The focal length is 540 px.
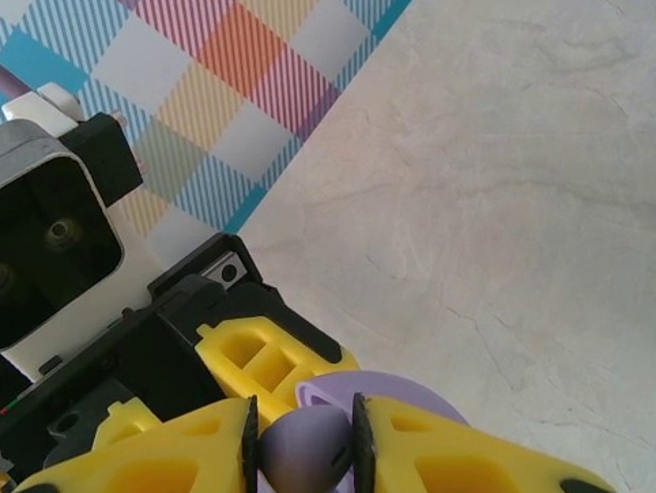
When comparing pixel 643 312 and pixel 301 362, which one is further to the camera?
pixel 643 312

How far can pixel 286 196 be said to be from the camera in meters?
0.663

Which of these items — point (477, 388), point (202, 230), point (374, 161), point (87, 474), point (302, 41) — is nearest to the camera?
point (87, 474)

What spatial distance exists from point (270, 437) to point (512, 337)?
0.325 m

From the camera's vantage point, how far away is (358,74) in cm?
67.2

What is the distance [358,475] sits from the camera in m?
0.088

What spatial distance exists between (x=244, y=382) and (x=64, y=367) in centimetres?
5.5

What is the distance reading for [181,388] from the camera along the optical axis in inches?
6.38

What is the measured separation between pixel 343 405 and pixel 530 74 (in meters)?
0.446

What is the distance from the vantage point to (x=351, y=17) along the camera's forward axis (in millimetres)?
703

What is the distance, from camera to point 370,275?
502mm

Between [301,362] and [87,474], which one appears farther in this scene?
[301,362]

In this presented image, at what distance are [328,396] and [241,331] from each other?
4.2 cm

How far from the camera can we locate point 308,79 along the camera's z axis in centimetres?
71.8

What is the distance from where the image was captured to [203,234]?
2.480 ft

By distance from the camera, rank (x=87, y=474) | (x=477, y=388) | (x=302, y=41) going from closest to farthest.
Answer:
(x=87, y=474)
(x=477, y=388)
(x=302, y=41)

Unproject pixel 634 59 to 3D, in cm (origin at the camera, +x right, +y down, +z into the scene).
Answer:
(23.1, -14.1, 40.7)

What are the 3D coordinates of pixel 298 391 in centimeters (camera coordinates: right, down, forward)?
(-0.6, 3.1, 11.5)

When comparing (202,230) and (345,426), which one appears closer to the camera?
(345,426)

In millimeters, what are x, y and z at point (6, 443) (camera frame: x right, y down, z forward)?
(-84, 52, 136)

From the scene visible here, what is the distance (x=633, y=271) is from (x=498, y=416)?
0.125 meters

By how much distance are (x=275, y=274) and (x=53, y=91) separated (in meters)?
0.465

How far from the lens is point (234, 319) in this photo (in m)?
0.146
